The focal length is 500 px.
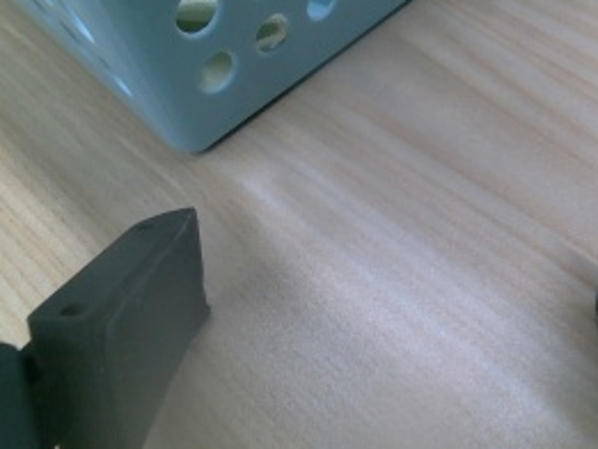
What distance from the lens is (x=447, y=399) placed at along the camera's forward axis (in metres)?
0.09

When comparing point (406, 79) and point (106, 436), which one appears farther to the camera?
point (406, 79)

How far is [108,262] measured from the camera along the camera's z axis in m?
0.08

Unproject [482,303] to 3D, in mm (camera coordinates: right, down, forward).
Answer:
(38, 16, 99)

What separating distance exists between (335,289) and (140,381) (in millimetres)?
45

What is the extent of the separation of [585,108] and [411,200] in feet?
0.17

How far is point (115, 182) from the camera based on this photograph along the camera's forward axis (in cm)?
12.3

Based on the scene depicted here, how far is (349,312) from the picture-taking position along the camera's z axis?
102mm

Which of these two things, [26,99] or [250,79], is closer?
[250,79]

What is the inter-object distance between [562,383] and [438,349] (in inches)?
0.95

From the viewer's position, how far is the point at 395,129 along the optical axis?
121 mm

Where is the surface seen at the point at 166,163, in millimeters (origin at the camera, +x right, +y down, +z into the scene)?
(-31, -15, 124)

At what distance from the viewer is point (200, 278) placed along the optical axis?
0.328 feet

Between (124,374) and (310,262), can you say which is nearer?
(124,374)

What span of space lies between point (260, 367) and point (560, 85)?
0.10 m

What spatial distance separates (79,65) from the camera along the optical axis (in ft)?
0.46

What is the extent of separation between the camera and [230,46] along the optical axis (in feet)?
0.34

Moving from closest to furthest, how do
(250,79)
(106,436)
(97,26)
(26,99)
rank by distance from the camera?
(106,436)
(97,26)
(250,79)
(26,99)

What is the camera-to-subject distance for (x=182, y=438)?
0.10 metres

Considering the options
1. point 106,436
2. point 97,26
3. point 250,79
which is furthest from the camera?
point 250,79

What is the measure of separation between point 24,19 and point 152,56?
0.08m

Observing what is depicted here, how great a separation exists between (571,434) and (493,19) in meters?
0.11

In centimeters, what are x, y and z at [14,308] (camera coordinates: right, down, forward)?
(-5.9, 1.7, 11.1)
